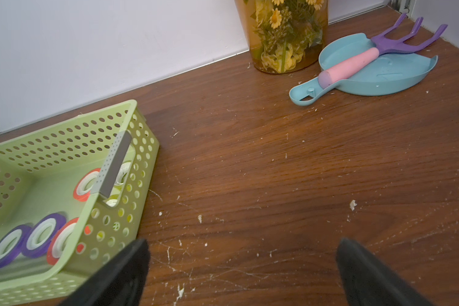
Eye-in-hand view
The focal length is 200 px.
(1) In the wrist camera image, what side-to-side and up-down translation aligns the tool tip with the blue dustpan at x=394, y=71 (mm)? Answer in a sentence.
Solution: Shift it 225 mm right and 33 mm up.
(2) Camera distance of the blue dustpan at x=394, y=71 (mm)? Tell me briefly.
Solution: 299 mm.
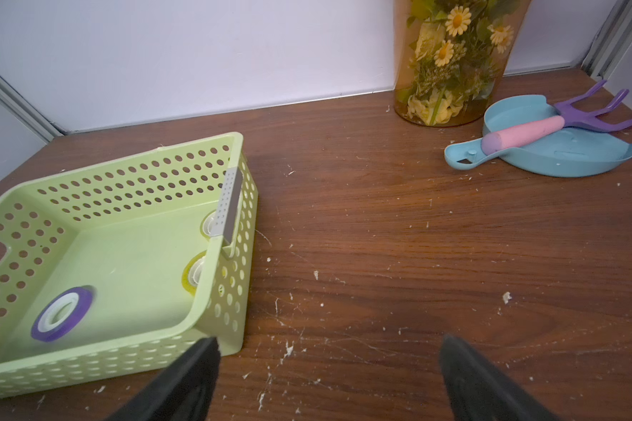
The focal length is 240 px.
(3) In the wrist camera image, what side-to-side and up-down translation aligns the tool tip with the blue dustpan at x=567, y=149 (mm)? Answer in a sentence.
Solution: Shift it 286 mm right and 27 mm up.
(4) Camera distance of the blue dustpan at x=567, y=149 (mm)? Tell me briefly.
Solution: 284 mm.
